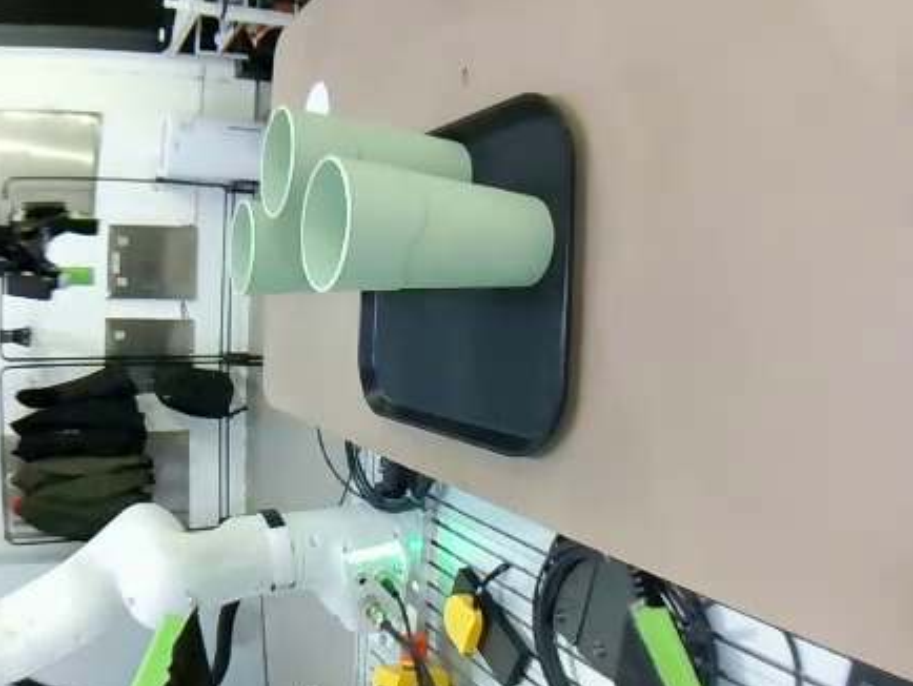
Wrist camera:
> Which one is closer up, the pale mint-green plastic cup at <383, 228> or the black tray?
the pale mint-green plastic cup
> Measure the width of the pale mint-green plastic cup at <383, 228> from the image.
7.3 centimetres
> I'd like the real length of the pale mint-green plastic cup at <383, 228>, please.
17.2 centimetres
